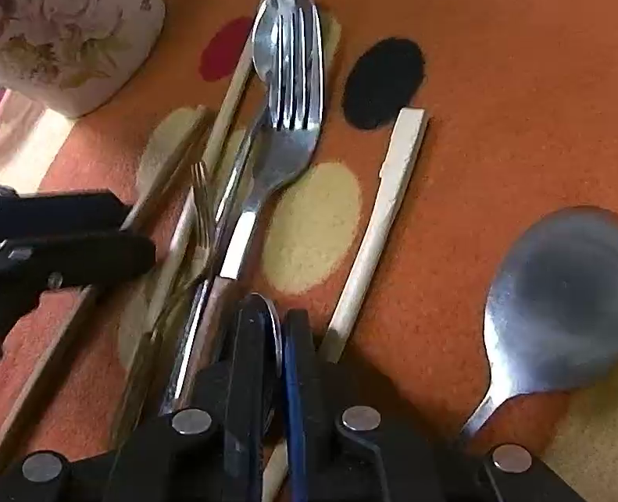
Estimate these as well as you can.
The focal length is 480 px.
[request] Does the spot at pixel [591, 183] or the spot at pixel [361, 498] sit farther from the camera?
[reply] spot at pixel [591, 183]
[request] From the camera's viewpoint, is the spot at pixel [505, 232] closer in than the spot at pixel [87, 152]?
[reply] Yes.
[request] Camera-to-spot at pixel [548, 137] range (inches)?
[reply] 4.6
